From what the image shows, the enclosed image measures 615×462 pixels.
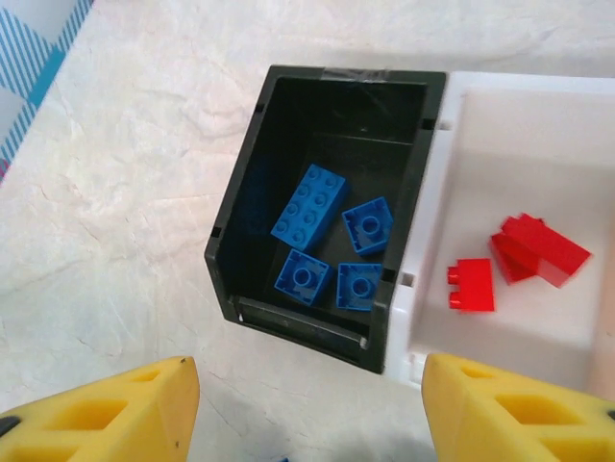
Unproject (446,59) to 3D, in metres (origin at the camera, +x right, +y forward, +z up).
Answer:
(0.117, 0.305, 0.140)

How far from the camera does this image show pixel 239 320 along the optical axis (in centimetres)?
26.9

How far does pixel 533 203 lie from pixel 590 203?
32 mm

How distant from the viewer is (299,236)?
28.4cm

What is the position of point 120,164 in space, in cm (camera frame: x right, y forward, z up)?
(-19.5, 40.2, 7.3)

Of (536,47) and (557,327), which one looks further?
(536,47)

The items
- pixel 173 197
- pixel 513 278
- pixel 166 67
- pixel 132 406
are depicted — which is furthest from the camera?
pixel 166 67

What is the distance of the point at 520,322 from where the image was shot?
0.24m

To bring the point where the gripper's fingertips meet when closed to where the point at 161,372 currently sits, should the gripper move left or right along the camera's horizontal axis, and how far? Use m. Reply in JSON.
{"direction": "left", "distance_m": 0.031}

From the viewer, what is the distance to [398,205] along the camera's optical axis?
0.21m

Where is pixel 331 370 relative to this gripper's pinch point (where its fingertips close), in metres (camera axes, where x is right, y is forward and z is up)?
(0.019, 0.181, -0.065)

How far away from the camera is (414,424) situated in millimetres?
246

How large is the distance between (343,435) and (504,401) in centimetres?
22.0

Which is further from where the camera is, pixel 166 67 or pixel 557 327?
pixel 166 67

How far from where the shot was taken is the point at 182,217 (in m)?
0.36

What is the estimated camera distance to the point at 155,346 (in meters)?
0.33

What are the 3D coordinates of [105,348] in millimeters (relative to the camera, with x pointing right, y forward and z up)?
(-183, 348, -108)

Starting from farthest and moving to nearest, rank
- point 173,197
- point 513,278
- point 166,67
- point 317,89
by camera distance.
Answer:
point 166,67
point 173,197
point 317,89
point 513,278

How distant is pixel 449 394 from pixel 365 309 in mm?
175

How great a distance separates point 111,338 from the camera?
348 mm

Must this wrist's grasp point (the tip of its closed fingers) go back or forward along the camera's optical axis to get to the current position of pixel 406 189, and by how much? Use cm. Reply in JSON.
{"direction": "forward", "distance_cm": 11.6}

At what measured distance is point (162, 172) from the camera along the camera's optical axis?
37.9cm

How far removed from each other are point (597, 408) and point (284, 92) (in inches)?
9.86

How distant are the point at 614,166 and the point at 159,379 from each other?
0.939 ft

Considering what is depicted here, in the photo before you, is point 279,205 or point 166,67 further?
point 166,67

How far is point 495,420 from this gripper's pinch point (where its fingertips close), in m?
0.04

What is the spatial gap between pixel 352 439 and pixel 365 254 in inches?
5.00
